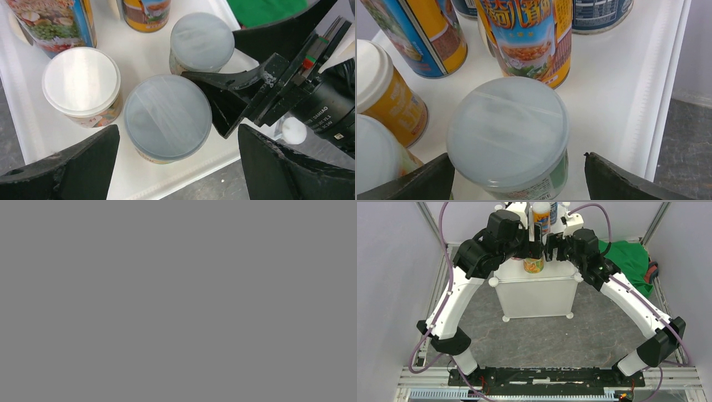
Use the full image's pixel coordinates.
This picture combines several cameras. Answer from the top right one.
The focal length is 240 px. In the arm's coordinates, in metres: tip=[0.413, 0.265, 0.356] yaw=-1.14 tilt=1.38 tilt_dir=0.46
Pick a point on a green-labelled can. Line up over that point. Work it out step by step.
Green-labelled can: pixel (507, 135)
Where the gripper would land: (518, 159)
Error right in the picture: about -0.001 m
Error up in the picture: about 0.002 m
Picture right, in the arm's axes = (cos(yaw), sin(yaw)) = (cos(-1.14), sin(-1.14)) = (0.418, -0.909)
Picture up, in the arm's axes = (-sin(yaw), cos(yaw)) = (0.909, 0.418)
Move = error right * picture right + error up * picture up = -0.001 * (0.418, -0.909) + 0.002 * (0.909, 0.418) = (0.001, 0.002) m
Target = tip + move = (0.413, 0.265) + (0.001, 0.002) = (0.414, 0.267) m
Distance to move = sqrt(0.001^2 + 0.002^2) = 0.002 m
Lined up to begin with (within 0.02 m)? 0.002 < 0.02, so yes
